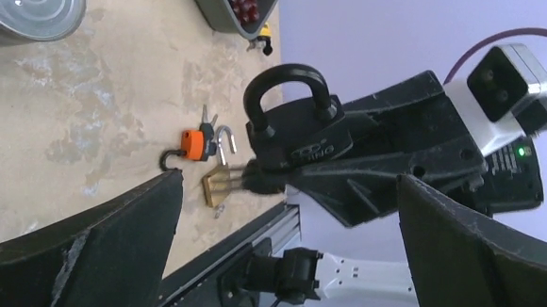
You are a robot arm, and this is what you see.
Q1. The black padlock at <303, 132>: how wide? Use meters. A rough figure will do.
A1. 0.05 meters

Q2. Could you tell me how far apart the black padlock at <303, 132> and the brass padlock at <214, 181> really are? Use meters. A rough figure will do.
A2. 0.43 meters

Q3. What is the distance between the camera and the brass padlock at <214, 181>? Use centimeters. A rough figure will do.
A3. 58 centimeters

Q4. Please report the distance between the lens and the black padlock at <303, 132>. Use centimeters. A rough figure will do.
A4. 19 centimeters

